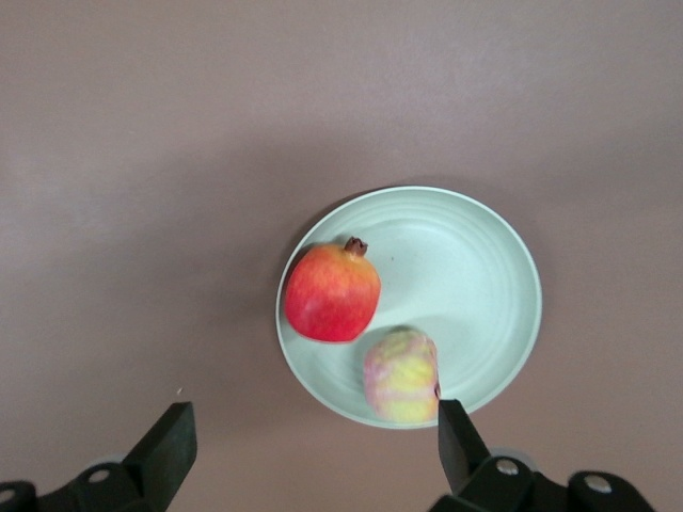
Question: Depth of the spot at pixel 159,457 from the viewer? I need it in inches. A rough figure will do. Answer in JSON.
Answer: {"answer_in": 5}

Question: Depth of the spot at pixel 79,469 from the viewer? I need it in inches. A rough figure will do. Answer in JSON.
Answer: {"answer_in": 17}

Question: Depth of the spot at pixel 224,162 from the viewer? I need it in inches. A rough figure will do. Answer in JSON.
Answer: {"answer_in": 13}

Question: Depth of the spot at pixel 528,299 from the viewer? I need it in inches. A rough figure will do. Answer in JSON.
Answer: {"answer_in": 14}

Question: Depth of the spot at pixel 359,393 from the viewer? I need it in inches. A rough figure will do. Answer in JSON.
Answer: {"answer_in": 15}

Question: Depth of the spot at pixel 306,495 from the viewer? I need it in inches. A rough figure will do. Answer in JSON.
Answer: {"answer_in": 17}

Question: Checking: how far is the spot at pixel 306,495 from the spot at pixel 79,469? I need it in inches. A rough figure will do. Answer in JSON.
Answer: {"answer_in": 9}

